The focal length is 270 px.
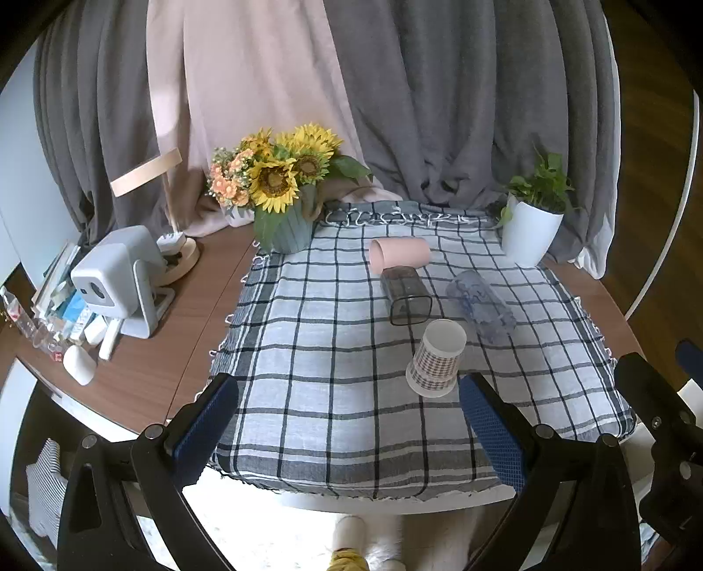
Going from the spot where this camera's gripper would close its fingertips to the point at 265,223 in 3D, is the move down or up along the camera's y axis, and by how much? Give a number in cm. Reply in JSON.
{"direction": "up", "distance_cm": 16.6}

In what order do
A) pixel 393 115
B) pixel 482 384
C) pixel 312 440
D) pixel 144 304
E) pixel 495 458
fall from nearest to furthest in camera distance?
1. pixel 495 458
2. pixel 482 384
3. pixel 312 440
4. pixel 144 304
5. pixel 393 115

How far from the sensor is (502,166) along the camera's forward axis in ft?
1.86

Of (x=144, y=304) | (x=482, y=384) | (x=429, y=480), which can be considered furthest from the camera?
(x=144, y=304)

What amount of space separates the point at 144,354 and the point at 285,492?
356 mm

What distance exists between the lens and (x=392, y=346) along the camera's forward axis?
400 mm

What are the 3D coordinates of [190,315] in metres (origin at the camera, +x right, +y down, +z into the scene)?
(-0.310, 0.035, 0.465)

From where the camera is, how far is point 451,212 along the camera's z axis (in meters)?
0.65

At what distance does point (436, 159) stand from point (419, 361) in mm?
497

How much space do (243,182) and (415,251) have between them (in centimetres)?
32.9

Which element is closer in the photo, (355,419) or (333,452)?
(333,452)

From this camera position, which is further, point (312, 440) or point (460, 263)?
point (460, 263)

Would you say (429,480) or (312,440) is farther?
(312,440)

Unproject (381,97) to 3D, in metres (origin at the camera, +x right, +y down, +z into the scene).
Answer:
(0.070, -0.432, 0.463)

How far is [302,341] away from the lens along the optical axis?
411 millimetres

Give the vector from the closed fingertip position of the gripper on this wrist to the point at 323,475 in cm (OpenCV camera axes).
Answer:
(-2.9, 17.2, 13.5)

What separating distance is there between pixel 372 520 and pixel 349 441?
2.464ft

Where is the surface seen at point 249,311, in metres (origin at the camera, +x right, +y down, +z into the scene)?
(-0.177, 0.024, 0.459)

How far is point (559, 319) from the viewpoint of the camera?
1.349 ft

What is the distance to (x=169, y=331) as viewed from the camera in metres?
0.44

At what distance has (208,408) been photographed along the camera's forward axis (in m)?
0.08

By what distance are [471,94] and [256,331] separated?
25.21 inches

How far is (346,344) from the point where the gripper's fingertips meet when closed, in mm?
278

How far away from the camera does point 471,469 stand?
0.832 ft

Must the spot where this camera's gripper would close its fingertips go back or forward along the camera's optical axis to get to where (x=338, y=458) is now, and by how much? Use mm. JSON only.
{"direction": "forward", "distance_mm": 150}

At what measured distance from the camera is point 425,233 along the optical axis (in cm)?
62.6

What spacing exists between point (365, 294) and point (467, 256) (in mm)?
261
